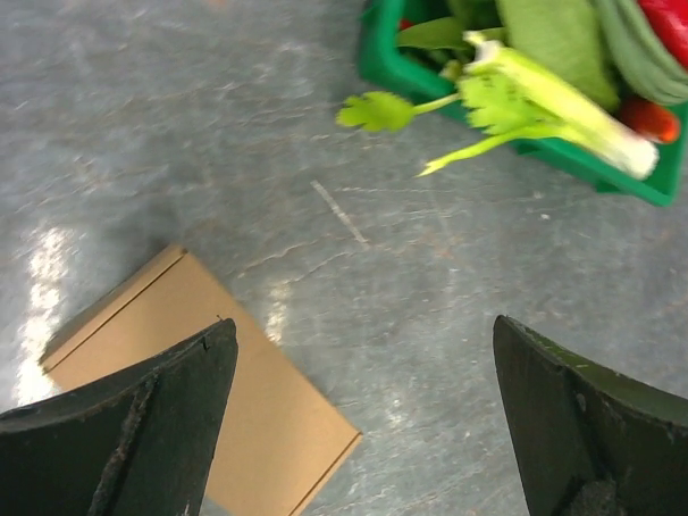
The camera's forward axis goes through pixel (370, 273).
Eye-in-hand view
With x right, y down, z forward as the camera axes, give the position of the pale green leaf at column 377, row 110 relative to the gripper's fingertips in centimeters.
(0.7, -13.5, 16.7)
